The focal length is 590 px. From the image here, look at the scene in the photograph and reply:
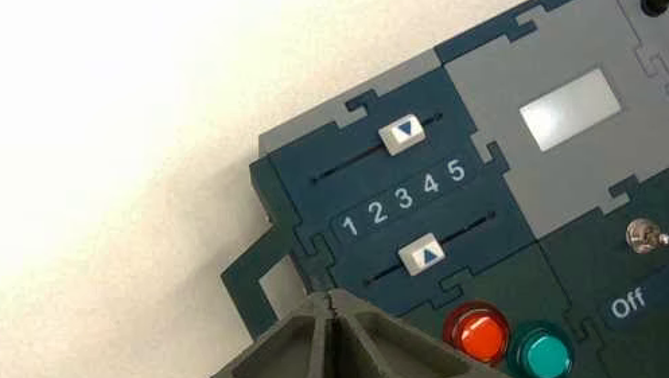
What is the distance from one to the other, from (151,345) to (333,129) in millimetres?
178

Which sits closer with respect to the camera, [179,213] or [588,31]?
[588,31]

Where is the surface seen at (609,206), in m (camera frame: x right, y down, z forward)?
(0.138, 0.009, 0.306)

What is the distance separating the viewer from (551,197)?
302mm

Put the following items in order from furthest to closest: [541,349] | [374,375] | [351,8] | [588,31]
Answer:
1. [351,8]
2. [588,31]
3. [541,349]
4. [374,375]

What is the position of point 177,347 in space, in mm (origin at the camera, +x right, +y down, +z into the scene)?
(-98, 99, 351)

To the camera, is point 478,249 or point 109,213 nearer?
point 478,249

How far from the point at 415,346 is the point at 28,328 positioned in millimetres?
318

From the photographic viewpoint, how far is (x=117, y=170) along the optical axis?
14.02 inches

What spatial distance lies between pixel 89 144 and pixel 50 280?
88mm

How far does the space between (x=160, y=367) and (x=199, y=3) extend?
23.2 cm

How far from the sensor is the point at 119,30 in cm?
36.4

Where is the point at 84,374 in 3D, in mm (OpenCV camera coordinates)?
(-154, 114, 342)

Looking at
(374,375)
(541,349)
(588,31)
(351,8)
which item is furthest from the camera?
(351,8)

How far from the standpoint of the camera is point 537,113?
306mm

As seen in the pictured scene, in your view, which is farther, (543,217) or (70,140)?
(70,140)

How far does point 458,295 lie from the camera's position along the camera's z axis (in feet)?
0.952

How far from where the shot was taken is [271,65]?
376 mm

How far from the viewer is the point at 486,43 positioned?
0.307 meters

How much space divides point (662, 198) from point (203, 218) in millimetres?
255

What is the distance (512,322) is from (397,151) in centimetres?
10.2

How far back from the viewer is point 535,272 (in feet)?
0.974

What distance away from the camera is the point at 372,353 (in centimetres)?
9.9
